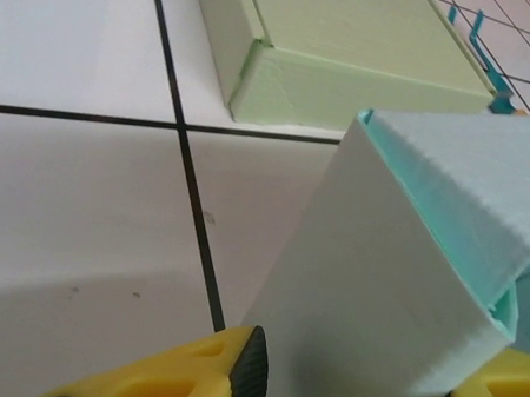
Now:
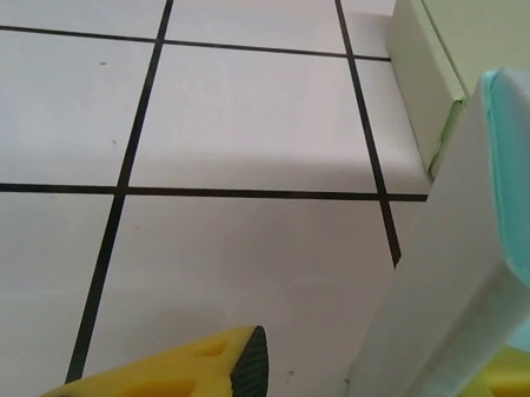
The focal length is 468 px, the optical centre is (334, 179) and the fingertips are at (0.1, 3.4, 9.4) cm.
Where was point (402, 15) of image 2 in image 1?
out of view
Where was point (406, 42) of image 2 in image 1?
out of view
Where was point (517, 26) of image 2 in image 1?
out of view
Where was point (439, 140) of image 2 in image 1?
[239, 76]
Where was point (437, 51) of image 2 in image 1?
out of view
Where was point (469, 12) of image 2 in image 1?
out of view
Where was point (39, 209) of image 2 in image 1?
out of view
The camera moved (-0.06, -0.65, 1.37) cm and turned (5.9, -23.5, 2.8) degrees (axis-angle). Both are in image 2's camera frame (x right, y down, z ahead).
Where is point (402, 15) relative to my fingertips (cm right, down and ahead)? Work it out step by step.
In image 1: out of view, so can't triangulate
Estimated depth ≈ 23.5 cm
Right of the camera = (x − centre x) × depth ÷ focal length = (402 − 334) × 23.5 ÷ 468 = 3.4 cm
Down from the camera = (y − centre y) × depth ÷ focal length = (15 − 179) × 23.5 ÷ 468 = -8.2 cm
Offset = (right, down, depth) − fingertips = (3.4, -8.2, 23.5) − (0.1, 3.4, 9.4) = (3.3, -11.6, 14.1) cm
Between the fingers? no
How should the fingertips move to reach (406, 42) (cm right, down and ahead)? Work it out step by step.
In image 1: out of view, so can't triangulate
Estimated depth ≈ 22.9 cm
Right of the camera = (x − centre x) × depth ÷ focal length = (406 − 334) × 22.9 ÷ 468 = 3.5 cm
Down from the camera = (y − centre y) × depth ÷ focal length = (42 − 179) × 22.9 ÷ 468 = -6.7 cm
Offset = (right, down, depth) − fingertips = (3.5, -6.7, 22.9) − (0.1, 3.4, 9.4) = (3.4, -10.1, 13.5) cm
Between the fingers? no
